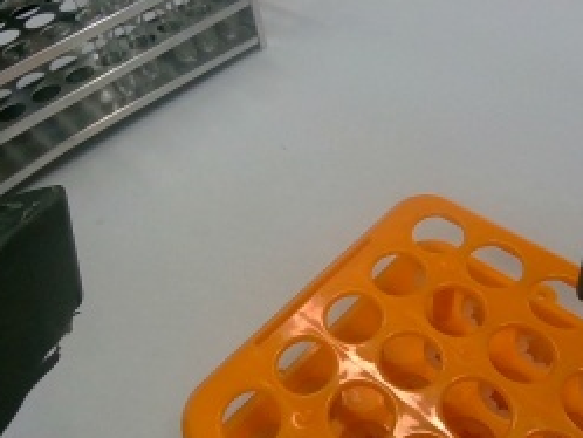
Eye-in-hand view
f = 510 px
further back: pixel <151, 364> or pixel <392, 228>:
Pixel <151, 364>
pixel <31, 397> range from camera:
22 centimeters
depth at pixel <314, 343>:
16 centimeters
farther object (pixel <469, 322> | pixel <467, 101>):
Pixel <467, 101>
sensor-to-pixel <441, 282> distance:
17 centimeters
